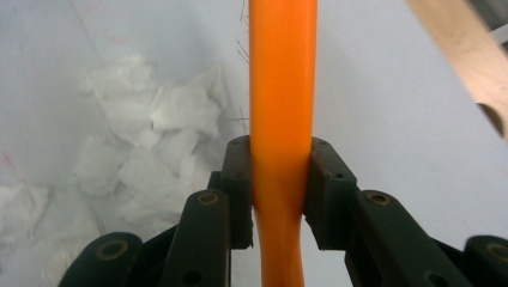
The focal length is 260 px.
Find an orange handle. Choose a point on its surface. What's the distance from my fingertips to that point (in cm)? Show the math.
Where the fingertips would meet: pixel (274, 158), depth ≈ 11.2 cm
Orange handle: pixel (282, 102), depth ≈ 8.3 cm
Forward = object depth - fingertip depth = 8.3 - 11.2 = -2.9 cm
Right of the fingertips ≈ 0.0 cm
Down from the fingertips ≈ -2.0 cm
Straight-line distance = sqrt(forward^2 + right^2 + down^2) = sqrt((-2.9)^2 + 0.0^2 + (-2.0)^2) = 3.5 cm
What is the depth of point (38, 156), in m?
0.199
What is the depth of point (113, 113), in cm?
21.3
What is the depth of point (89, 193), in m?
0.198
